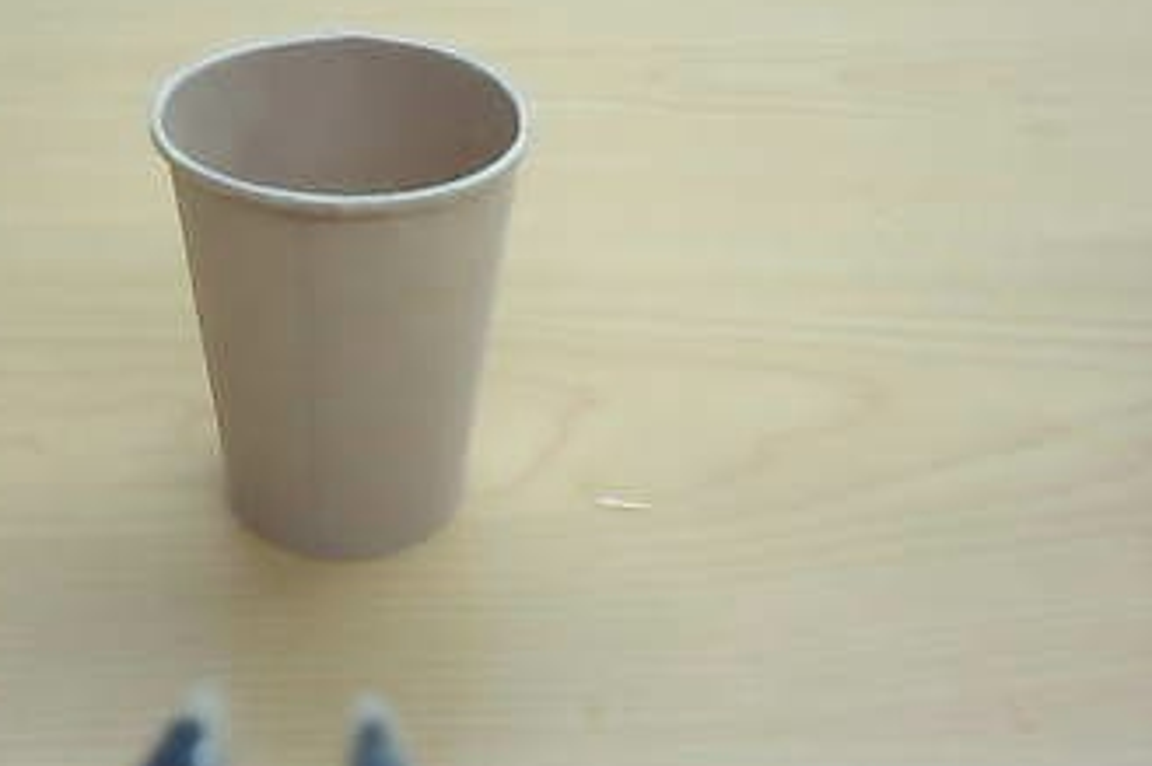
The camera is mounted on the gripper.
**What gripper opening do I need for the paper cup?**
0.059 m.

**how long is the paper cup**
0.111 m.

